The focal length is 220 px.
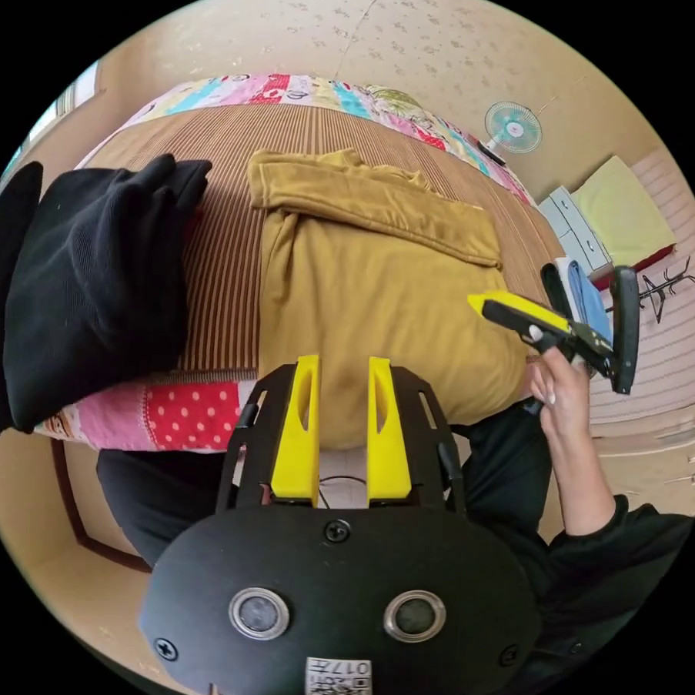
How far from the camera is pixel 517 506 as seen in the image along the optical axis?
0.239 m

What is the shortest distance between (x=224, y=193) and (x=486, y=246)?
0.463 m

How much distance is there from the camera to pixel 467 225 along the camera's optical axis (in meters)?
0.360

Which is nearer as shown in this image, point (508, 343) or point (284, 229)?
point (284, 229)

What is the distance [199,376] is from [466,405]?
32.0 cm

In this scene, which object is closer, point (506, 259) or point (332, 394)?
point (332, 394)

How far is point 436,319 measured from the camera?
0.266 meters

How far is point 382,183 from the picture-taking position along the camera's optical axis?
1.039 feet

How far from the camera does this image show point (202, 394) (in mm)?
169

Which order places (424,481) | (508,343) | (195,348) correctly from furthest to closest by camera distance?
1. (508,343)
2. (195,348)
3. (424,481)

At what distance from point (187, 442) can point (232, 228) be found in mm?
246

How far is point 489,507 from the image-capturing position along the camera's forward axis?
0.859ft

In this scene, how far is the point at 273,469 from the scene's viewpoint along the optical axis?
0.063m

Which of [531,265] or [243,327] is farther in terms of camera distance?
[531,265]

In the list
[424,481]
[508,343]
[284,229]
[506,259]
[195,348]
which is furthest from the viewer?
[506,259]

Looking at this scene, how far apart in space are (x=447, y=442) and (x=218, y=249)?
0.903 feet

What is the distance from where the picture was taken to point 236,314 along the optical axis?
0.197 m

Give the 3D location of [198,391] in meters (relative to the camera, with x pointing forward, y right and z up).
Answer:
(0.169, -0.136, -0.038)

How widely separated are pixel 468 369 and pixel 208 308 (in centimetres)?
31.4

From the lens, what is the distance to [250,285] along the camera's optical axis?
20.9 centimetres

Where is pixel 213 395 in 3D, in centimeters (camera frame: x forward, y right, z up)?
(17.2, -12.2, -4.3)

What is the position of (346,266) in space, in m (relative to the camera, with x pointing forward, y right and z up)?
(0.247, -0.001, 0.095)

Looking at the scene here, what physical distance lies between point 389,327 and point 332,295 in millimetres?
73
